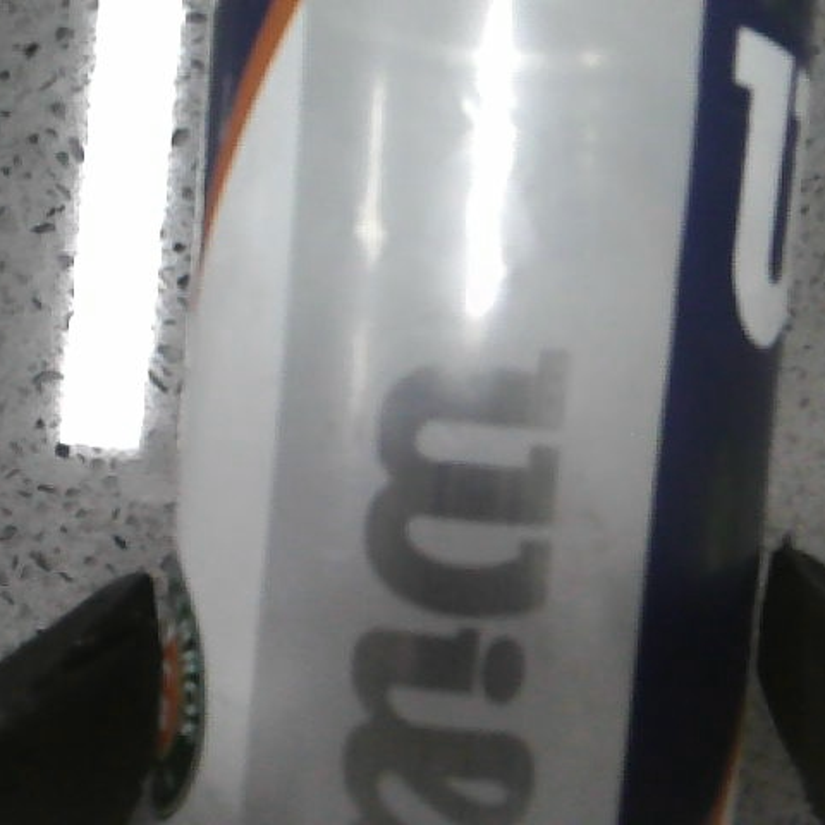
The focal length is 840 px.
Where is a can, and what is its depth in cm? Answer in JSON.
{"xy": [492, 310], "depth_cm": 7.3}
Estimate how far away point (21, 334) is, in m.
0.136
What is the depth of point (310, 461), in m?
0.075
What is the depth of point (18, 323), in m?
0.136
